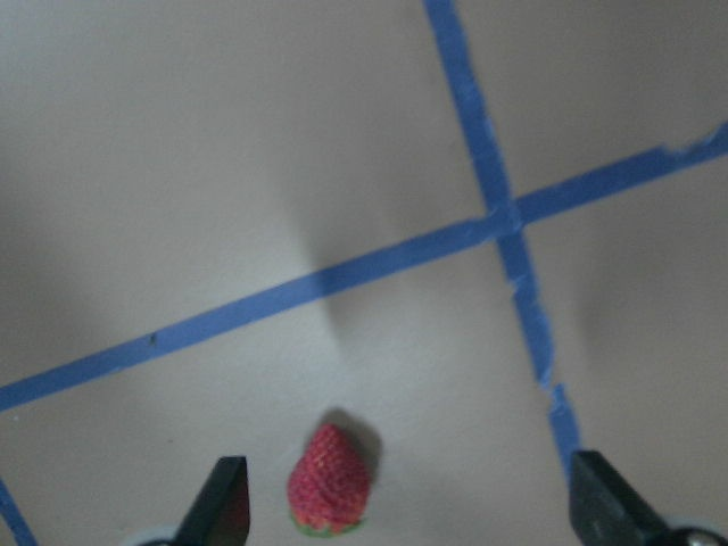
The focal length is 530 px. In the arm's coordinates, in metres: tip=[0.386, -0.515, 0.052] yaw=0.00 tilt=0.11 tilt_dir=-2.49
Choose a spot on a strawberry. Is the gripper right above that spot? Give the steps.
Strawberry: at (330, 478)
Going straight down, the gripper lands at: (409, 394)
Gap right in the image ≈ -0.033 m
Gap up in the image ≈ -0.037 m
Image right, in the arm's axes = (cos(yaw), sin(yaw)) = (cos(0.00), sin(0.00)) = (1.000, 0.000)
Image up, in the arm's axes = (-sin(yaw), cos(yaw)) = (0.000, 1.000)
Move = gap right × image right + gap up × image up = -0.033 × (1.000, 0.000) + (-0.037) × (0.000, 1.000) = (-0.033, -0.037) m
Goal = tip + move = (0.386, -0.515) + (-0.033, -0.037) = (0.353, -0.552) m
Distance to move = √((-0.033)² + (-0.037)²) = 0.050 m
Lined up (within 0.02 m)? 0.050 ≥ 0.02, so no
